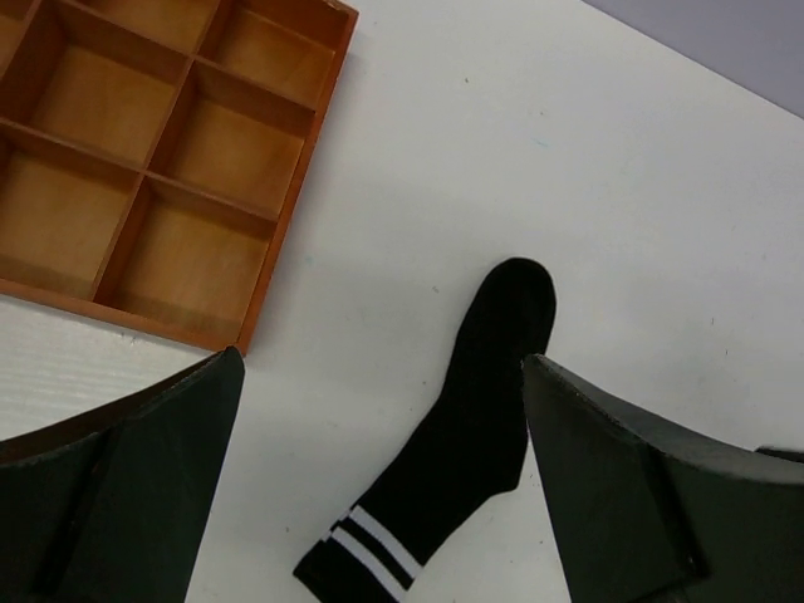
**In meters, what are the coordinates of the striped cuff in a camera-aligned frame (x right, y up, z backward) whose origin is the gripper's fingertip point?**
[-0.024, -0.166, -0.199]

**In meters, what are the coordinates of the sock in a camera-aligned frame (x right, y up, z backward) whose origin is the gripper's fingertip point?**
[0.054, -0.102, -0.235]

